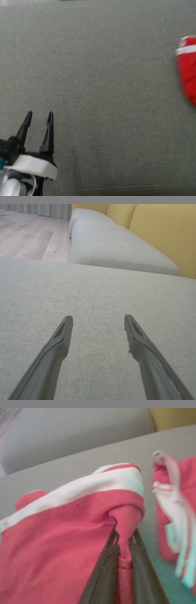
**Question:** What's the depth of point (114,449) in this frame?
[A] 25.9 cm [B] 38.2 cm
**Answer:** [A] 25.9 cm

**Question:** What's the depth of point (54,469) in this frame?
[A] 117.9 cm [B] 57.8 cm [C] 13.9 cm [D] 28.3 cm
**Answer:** [D] 28.3 cm

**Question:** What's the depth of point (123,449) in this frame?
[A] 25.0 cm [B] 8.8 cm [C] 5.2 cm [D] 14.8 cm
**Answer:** [A] 25.0 cm

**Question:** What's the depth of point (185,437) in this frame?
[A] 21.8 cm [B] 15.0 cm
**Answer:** [A] 21.8 cm

